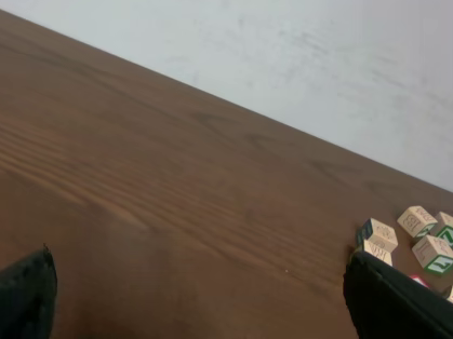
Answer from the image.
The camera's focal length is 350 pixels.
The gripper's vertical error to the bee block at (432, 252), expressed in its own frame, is 22.0 centimetres down.
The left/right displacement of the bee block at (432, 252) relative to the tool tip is 27.2 centimetres right.
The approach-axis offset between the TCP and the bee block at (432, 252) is 24.2 centimetres.
